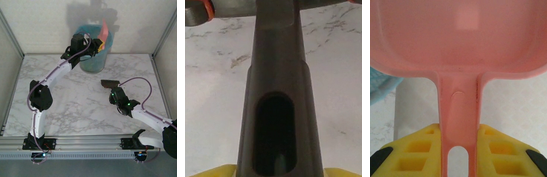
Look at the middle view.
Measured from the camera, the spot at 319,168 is 8.2 centimeters away.
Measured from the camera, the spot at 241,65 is 20.7 centimeters away.
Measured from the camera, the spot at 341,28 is 19.5 centimeters away.
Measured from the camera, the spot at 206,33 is 22.0 centimeters away.
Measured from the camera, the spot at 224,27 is 21.8 centimeters away.
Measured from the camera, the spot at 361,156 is 17.4 centimeters away.
